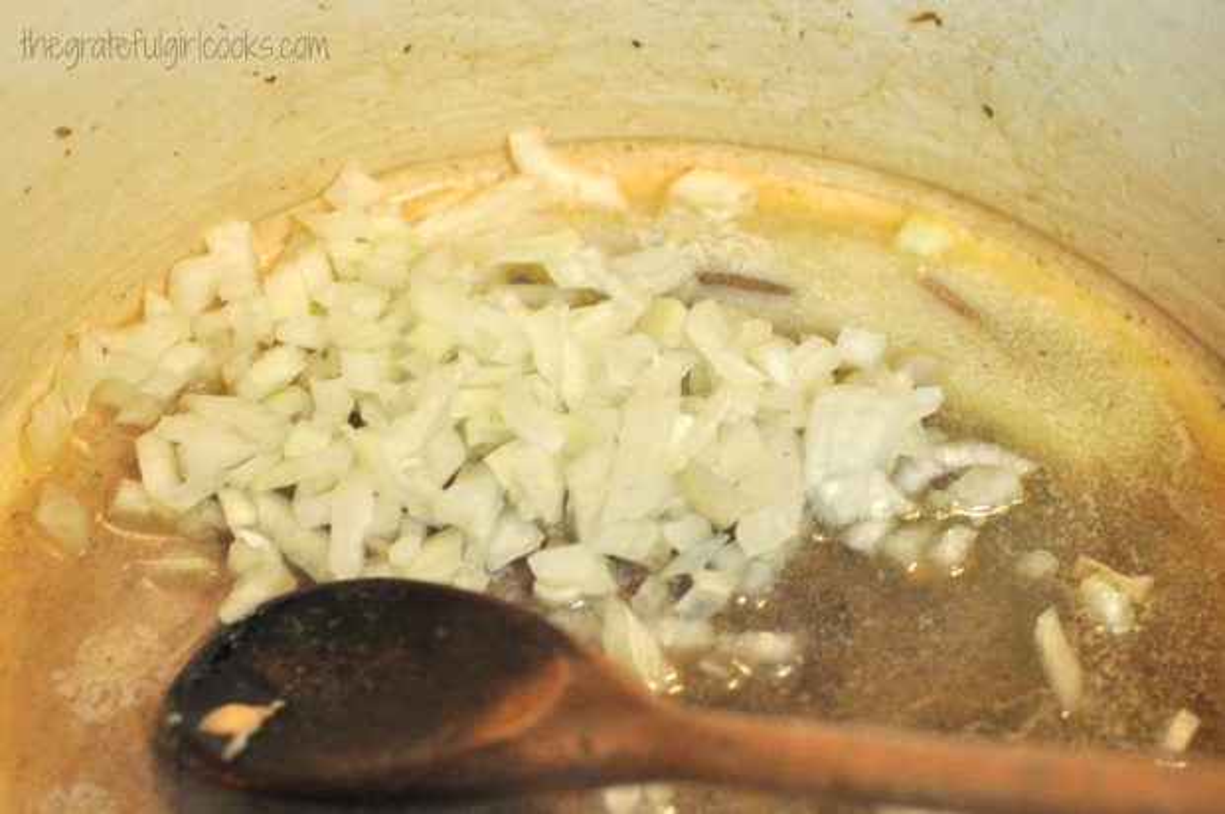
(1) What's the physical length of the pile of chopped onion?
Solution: I'd say 5.8 inches.
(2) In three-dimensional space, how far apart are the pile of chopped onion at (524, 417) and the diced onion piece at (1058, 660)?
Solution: Close to 3.4 inches.
